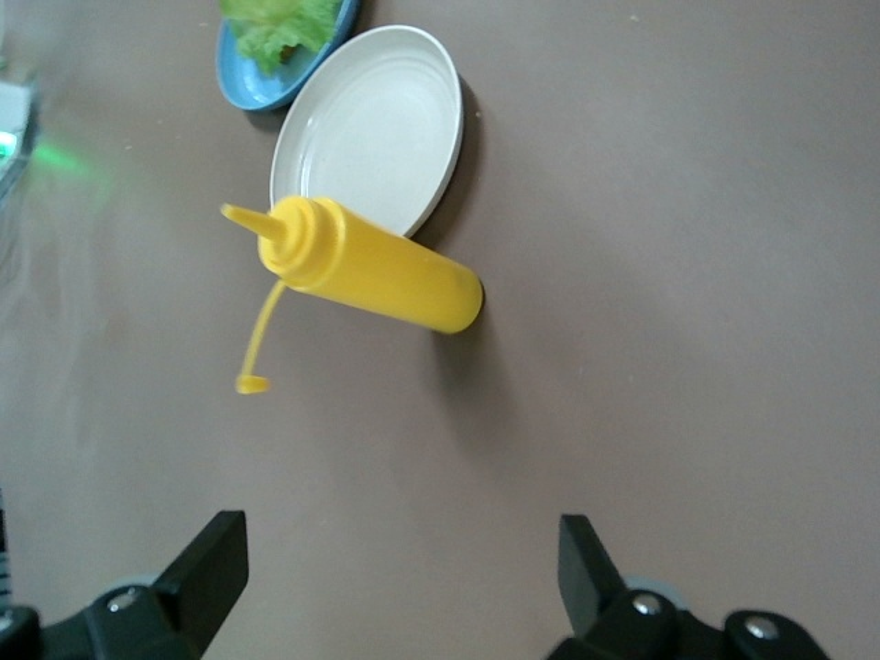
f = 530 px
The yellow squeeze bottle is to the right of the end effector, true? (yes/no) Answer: No.
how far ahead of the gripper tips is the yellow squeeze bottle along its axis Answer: About 3.6 inches.
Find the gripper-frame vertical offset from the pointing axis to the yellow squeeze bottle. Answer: Up: 3.4 inches.
